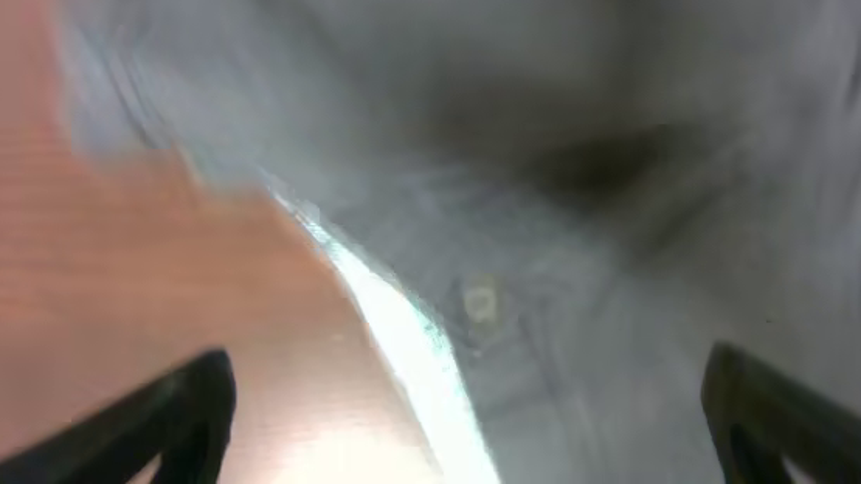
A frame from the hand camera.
From the jaws, how far left or right is the button near (480,303)?
=> right 0.7 centimeters
Given the gripper's current pointing direction, how far ahead of the fingertips is the button near (480,303)?
=> around 12.4 centimeters
